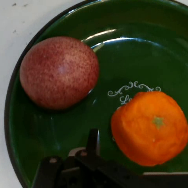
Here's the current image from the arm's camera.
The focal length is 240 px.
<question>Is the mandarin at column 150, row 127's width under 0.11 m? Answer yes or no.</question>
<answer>Yes.</answer>
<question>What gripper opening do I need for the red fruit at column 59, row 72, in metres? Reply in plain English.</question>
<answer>0.064 m wide.</answer>
